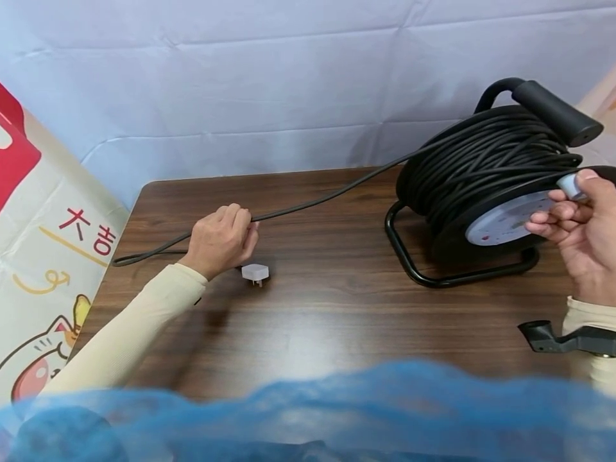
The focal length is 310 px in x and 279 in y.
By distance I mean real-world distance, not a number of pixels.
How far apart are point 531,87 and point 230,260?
0.443 metres

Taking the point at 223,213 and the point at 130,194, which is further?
the point at 130,194

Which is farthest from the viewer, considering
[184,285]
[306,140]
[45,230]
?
[306,140]

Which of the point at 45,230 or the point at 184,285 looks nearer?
the point at 184,285

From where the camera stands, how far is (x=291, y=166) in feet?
2.494

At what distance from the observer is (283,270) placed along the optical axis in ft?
2.010

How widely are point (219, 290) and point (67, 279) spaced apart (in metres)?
0.298

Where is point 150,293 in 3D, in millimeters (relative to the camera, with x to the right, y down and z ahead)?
(-217, 96, 403)

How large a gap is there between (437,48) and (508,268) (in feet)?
1.392

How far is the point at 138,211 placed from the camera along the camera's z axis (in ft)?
2.452

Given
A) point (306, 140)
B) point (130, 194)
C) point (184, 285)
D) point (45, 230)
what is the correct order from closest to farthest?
1. point (184, 285)
2. point (45, 230)
3. point (306, 140)
4. point (130, 194)

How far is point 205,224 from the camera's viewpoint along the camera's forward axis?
1.444 feet

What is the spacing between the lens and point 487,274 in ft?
1.903

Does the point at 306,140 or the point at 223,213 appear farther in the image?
the point at 306,140

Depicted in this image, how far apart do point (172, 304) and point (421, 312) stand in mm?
402

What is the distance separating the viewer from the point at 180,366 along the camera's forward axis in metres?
0.504

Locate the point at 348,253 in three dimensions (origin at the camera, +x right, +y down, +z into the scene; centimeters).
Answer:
(7.9, 5.0, 62.7)

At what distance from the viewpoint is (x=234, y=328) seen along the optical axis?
21.51 inches

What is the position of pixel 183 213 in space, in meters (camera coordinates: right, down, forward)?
(-0.312, -0.048, 0.741)

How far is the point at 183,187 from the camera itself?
0.780m

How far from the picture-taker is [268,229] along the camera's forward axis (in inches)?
26.32

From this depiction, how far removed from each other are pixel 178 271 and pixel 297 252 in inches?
10.35

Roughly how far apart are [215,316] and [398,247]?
0.377 m
